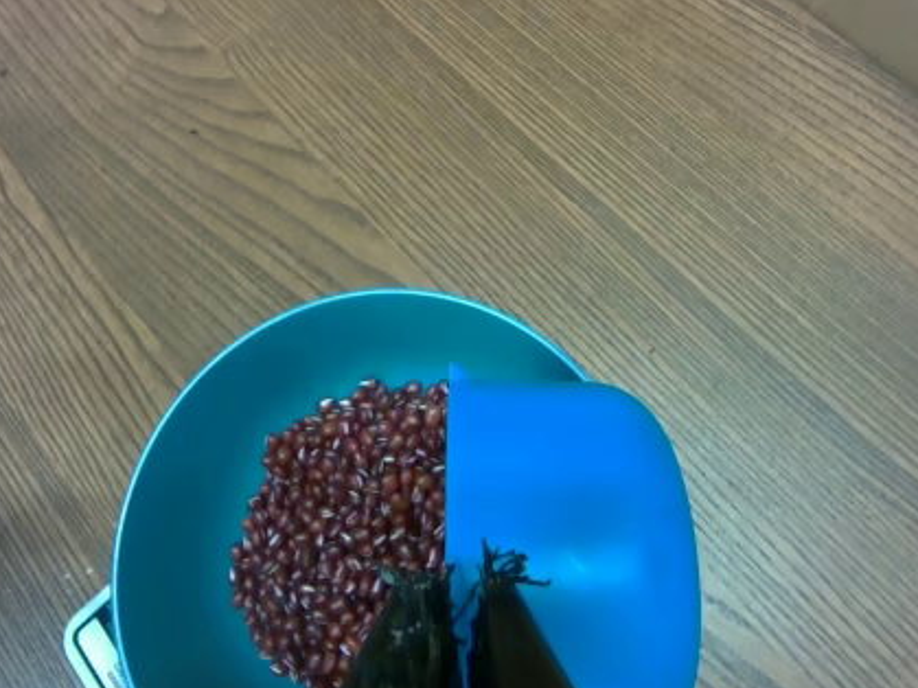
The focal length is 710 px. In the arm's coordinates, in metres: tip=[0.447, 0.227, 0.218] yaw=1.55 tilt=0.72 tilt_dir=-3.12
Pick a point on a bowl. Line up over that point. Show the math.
Bowl: pixel (388, 334)
Going straight down, the gripper lands at: (492, 576)
Offset right in the picture ≈ -0.037 m
Offset up in the picture ≈ 0.084 m
Picture right, in the arm's axes = (cos(yaw), sin(yaw)) = (cos(1.55), sin(1.55)) = (0.021, 1.000)
Picture up, in the arm's axes = (-sin(yaw), cos(yaw)) = (-1.000, 0.021)
Move = offset right * picture right + offset up * picture up = -0.037 * (0.021, 1.000) + 0.084 * (-1.000, 0.021) = (-0.085, -0.035) m
New position = tip + move = (0.447, 0.227) + (-0.085, -0.035) = (0.362, 0.192) m
Length of the move = sqrt((-0.085)^2 + (-0.035)^2) = 0.092 m
Lined up already (within 0.02 m)? 0.092 >= 0.02, so no
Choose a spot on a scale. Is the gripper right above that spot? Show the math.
Scale: pixel (88, 640)
Going straight down, the gripper lands at: (492, 576)
Offset right in the picture ≈ -0.169 m
Offset up in the picture ≈ -0.029 m
Picture right, in the arm's axes = (cos(yaw), sin(yaw)) = (cos(1.55), sin(1.55)) = (0.021, 1.000)
Picture up, in the arm's axes = (-sin(yaw), cos(yaw)) = (-1.000, 0.021)
Move = offset right * picture right + offset up * picture up = -0.169 * (0.021, 1.000) + (-0.029) * (-1.000, 0.021) = (0.025, -0.170) m
New position = tip + move = (0.447, 0.227) + (0.025, -0.170) = (0.472, 0.057) m
Length of the move = sqrt(0.025^2 + (-0.170)^2) = 0.172 m
Lined up (within 0.02 m)? 0.172 >= 0.02, so no
